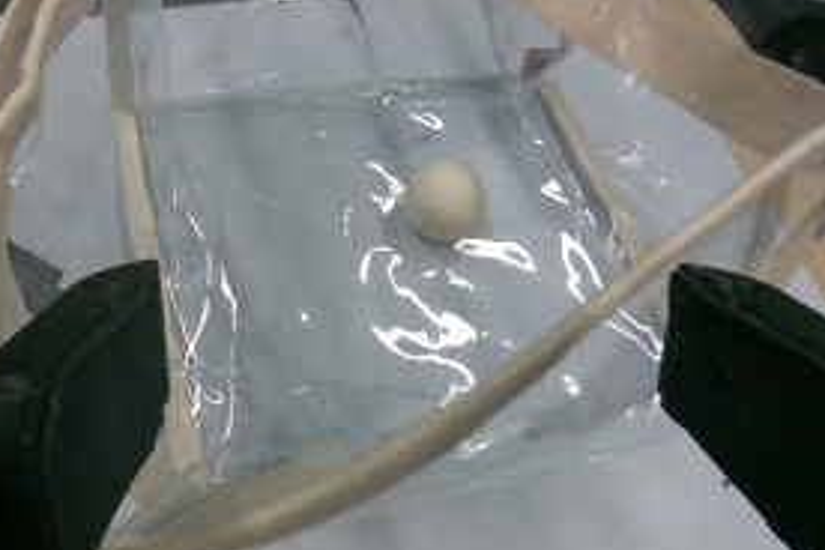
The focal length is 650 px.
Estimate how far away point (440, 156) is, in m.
0.354
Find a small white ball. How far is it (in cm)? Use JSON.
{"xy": [443, 201], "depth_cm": 32.1}
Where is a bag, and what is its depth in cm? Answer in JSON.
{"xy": [668, 70], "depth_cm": 22.9}
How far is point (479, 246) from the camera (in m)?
0.332
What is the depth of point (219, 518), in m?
0.102
